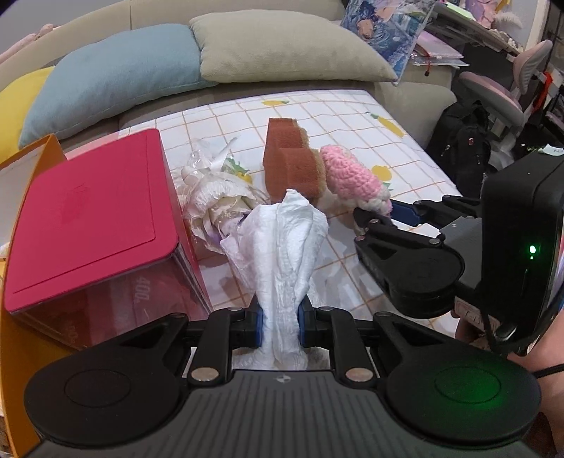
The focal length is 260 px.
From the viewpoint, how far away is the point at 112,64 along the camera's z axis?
1.174 ft

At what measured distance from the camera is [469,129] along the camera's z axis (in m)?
0.622

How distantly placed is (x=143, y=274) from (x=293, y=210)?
86mm

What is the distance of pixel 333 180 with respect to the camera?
211 millimetres

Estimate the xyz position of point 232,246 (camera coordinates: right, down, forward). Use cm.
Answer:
(-2.8, 0.6, 14.4)

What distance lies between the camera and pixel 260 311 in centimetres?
11.3

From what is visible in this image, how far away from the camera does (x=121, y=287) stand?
12.1cm

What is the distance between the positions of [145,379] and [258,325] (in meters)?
0.052

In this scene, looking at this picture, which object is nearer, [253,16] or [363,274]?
[363,274]

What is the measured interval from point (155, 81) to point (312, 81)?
327mm

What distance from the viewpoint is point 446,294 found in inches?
4.40

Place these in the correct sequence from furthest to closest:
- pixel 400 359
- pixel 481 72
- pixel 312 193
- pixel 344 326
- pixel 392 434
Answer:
pixel 481 72, pixel 312 193, pixel 344 326, pixel 400 359, pixel 392 434

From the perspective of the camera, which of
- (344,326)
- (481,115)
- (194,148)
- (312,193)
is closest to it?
(344,326)

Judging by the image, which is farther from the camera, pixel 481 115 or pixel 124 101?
pixel 481 115

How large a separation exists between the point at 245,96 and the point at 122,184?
421mm

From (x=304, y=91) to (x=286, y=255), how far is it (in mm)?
460

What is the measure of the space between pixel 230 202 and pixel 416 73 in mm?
771

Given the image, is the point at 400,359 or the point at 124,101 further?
the point at 124,101

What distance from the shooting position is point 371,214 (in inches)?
8.08

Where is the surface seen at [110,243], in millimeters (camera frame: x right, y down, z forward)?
(-82, 4, 106)

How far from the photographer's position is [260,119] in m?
0.389

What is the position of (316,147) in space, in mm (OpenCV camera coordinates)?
(46, -123, 352)

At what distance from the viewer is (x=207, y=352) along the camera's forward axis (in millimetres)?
70
